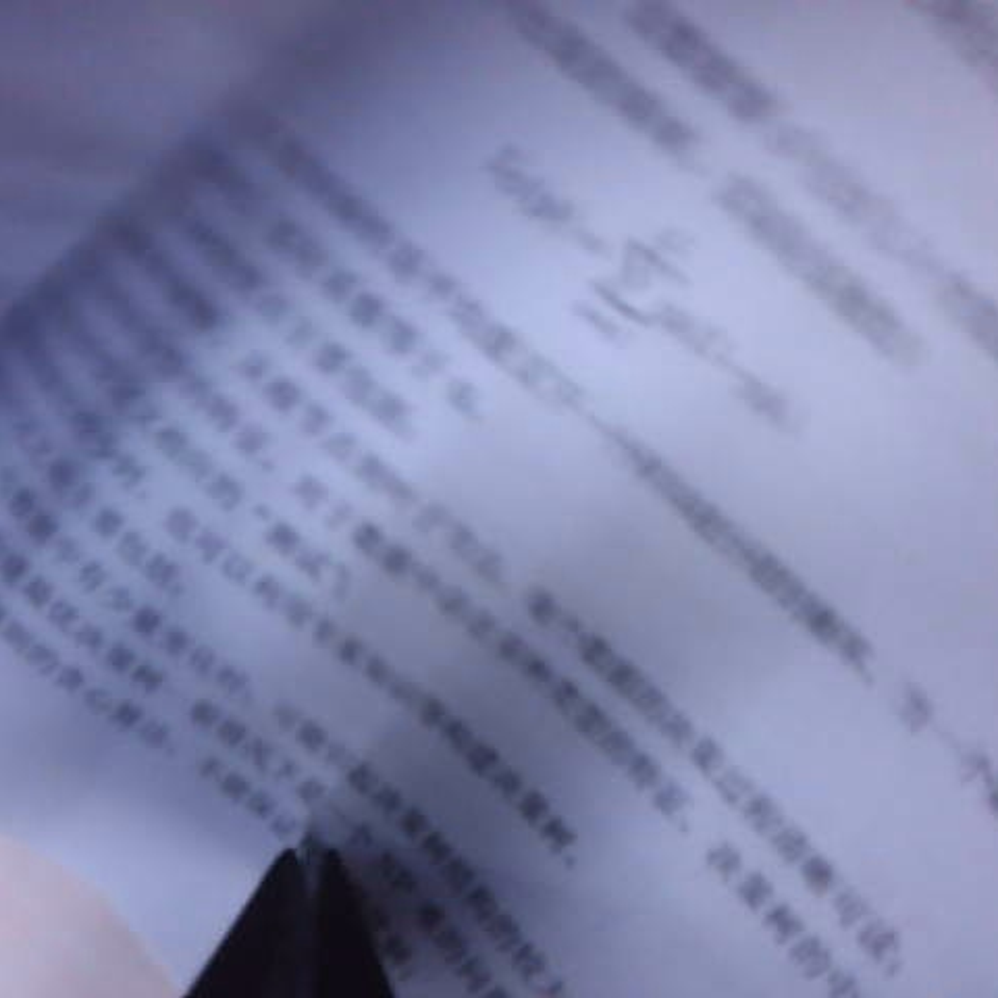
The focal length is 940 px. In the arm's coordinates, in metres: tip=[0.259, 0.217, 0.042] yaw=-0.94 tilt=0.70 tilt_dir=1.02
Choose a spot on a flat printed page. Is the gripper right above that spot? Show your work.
Flat printed page: at (562, 520)
Spot straight below the gripper: (340, 849)
Gap right in the image ≈ 0.024 m
Gap up in the image ≈ 0.035 m
Image right, in the arm's axes = (cos(yaw), sin(yaw)) = (cos(-0.94), sin(-0.94)) = (0.590, -0.808)
Image up, in the arm's axes = (-sin(yaw), cos(yaw)) = (0.808, 0.590)
Move = gap right * image right + gap up * image up = 0.024 * (0.590, -0.808) + 0.035 * (0.808, 0.590) = (0.042, 0.001) m
New position = tip + move = (0.259, 0.217) + (0.042, 0.001) = (0.301, 0.218) m
Length of the move = sqrt(0.042^2 + 0.001^2) = 0.042 m
Lined up (within 0.02 m)? 0.042 >= 0.02, so no
